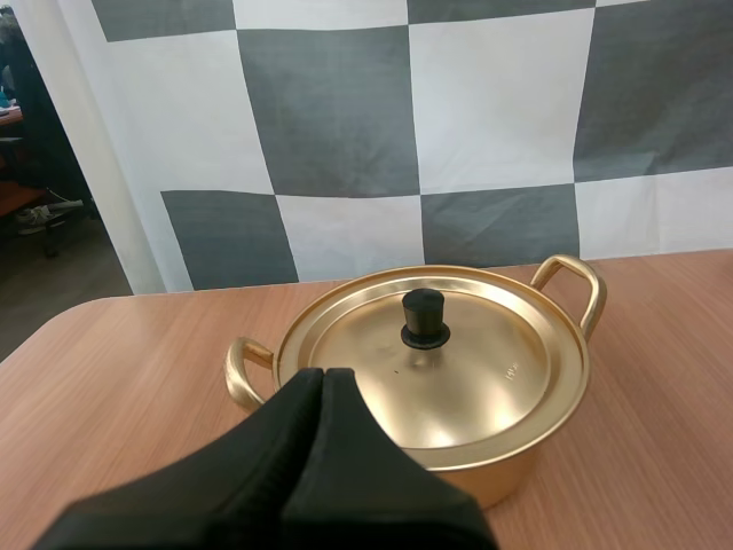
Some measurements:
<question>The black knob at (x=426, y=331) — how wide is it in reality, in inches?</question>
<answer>0.8 inches</answer>
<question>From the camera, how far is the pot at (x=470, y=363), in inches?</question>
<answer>About 9.0 inches from the camera.</answer>
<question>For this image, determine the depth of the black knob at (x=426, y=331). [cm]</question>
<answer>23.9 centimetres from the camera.</answer>
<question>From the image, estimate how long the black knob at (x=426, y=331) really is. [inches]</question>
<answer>I'd say 1.3 inches.</answer>
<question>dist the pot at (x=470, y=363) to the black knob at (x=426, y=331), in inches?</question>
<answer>Around 1.1 inches, point to point.</answer>
